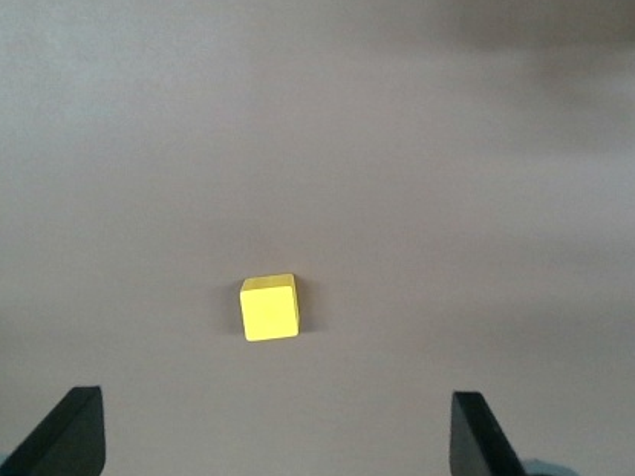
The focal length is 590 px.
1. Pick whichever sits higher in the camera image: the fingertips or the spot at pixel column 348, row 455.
the fingertips
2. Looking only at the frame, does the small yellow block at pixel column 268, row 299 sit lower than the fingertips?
no
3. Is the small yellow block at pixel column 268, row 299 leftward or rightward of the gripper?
left
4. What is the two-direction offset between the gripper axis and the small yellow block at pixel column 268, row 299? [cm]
3.5 centimeters left, 8.6 centimeters down
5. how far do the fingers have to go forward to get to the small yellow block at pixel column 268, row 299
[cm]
38.2 centimeters
